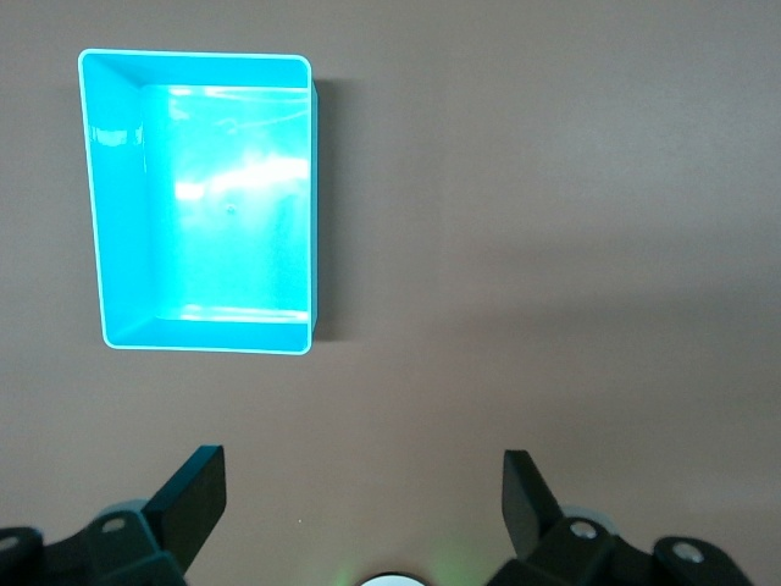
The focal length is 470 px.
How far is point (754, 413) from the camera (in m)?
0.668
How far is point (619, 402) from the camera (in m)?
0.663
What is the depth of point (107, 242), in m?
0.548
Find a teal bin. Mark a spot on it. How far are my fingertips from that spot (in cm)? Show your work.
Where the fingertips would meet: pixel (364, 477), depth ≈ 16.4 cm
Teal bin: pixel (100, 244), depth ≈ 53.6 cm
Ahead = object depth − fingertip depth = 53.6 − 16.4 = 37.2 cm
Right of the fingertips ≈ -32.5 cm
Down from the fingertips ≈ -12.3 cm
Distance = √(ahead² + right² + down²) = √(37.2² + (-32.5)² + (-12.3)²) = 50.9 cm
